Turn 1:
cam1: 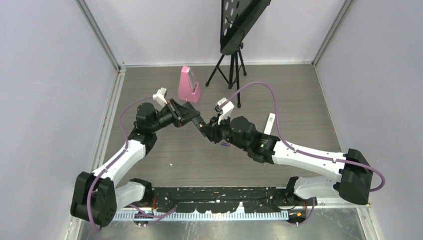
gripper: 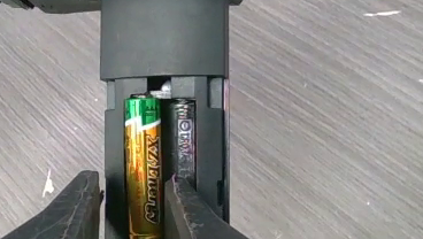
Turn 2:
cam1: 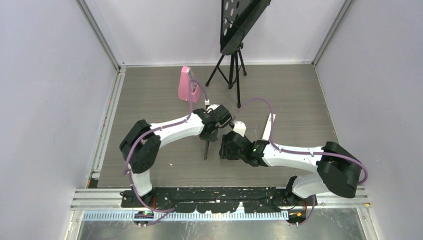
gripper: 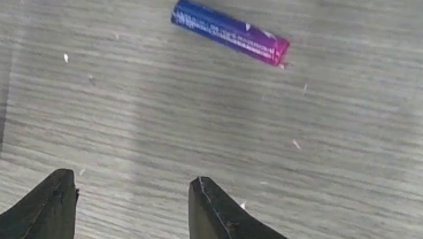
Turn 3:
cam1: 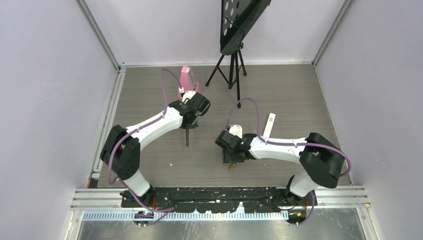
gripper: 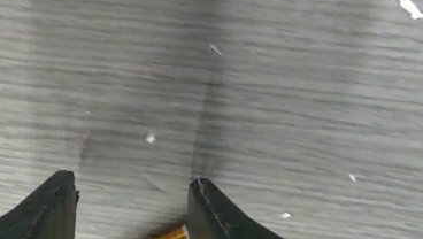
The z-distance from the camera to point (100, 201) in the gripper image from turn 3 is 159 mm.
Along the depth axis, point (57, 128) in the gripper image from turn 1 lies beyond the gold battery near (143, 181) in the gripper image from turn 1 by 272 mm.
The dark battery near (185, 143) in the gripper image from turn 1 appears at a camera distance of 141 mm.
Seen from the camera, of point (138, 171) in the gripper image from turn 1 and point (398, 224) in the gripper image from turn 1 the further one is point (398, 224) in the gripper image from turn 1.
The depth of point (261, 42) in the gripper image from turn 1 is 407 mm.
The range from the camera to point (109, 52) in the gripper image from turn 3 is 137 mm.
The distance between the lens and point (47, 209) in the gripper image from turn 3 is 107 mm.
